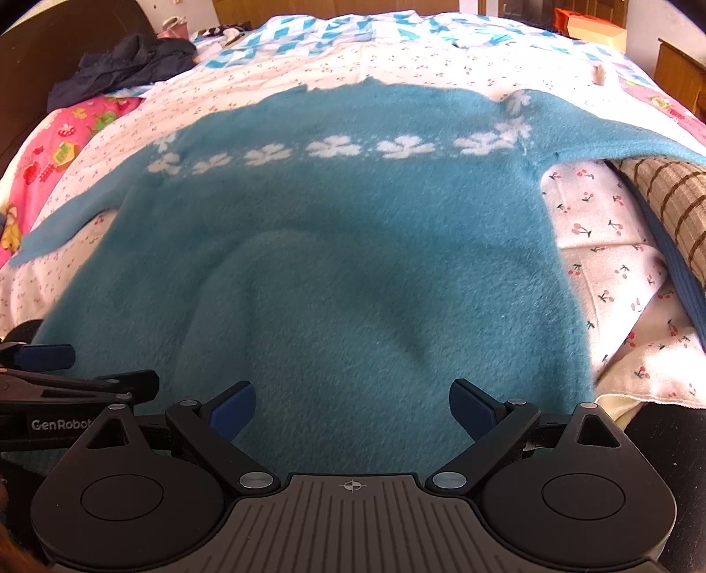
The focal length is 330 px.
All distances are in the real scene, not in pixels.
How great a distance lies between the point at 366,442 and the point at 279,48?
89.7 cm

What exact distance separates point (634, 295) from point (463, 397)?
0.573 ft

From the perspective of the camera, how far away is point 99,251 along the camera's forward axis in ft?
0.827

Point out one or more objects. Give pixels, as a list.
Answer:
- tan checked cloth (670, 198)

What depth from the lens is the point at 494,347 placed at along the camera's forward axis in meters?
0.178

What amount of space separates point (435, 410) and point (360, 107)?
0.341 m

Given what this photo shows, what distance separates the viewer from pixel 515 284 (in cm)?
19.1

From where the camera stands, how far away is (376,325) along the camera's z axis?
0.194 m

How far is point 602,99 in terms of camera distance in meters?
0.325

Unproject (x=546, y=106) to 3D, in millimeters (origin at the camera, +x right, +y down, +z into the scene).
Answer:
(203, -209, 257)

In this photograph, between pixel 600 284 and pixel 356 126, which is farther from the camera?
pixel 356 126

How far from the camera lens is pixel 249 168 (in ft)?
0.991

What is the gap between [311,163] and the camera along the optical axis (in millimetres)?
289

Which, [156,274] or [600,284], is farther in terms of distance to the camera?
[156,274]

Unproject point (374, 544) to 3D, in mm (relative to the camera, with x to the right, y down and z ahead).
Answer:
(3, 37, 41)

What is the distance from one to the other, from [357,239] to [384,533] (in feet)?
0.677

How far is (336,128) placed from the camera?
321mm

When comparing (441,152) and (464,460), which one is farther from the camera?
(441,152)
